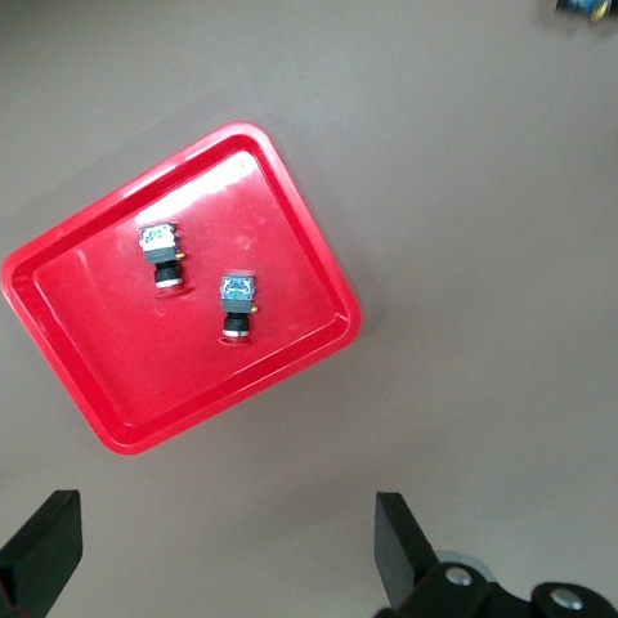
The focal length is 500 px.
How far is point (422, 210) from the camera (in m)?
0.537
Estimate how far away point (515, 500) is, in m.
0.599
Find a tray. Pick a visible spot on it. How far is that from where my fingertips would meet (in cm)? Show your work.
Where the fingertips would meet: pixel (230, 503), depth ≈ 16.4 cm
Tray: pixel (104, 388), depth ≈ 58.5 cm
Ahead = object depth − fingertip depth = 58.5 − 16.4 = 42.1 cm
Right of the fingertips ≈ -17.3 cm
Down from the fingertips ≈ 2.4 cm
Total distance = √(ahead² + right² + down²) = √(42.1² + (-17.3)² + 2.4²) = 45.6 cm
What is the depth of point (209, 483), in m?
0.606
